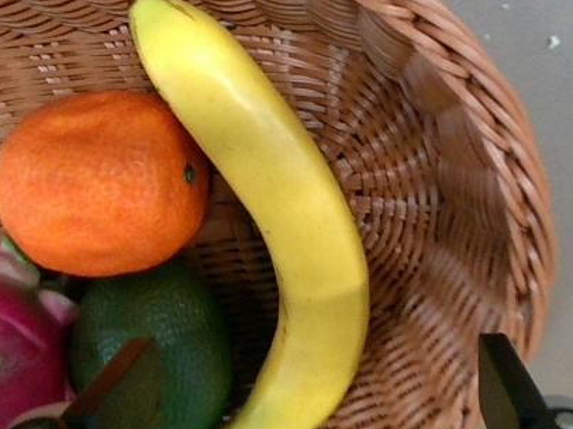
Cutting the photo along a vertical line between the orange fruit at x=99, y=180 and the banana, which half, right or left, would the banana end up in?
right
Sweeping your eyes across from the right edge, would the orange fruit at x=99, y=180 be seen after or before the midpoint?
after
